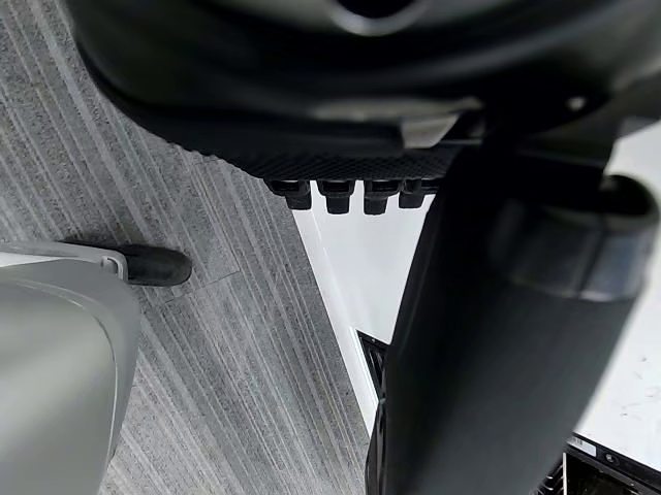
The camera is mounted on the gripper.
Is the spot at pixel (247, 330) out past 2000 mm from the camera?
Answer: no
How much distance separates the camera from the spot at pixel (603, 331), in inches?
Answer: 1.8
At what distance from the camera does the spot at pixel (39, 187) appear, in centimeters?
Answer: 45.9
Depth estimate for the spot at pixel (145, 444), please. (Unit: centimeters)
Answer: 58.5
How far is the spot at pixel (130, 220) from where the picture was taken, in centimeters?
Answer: 52.6
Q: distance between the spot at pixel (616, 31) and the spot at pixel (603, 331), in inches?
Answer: 1.6
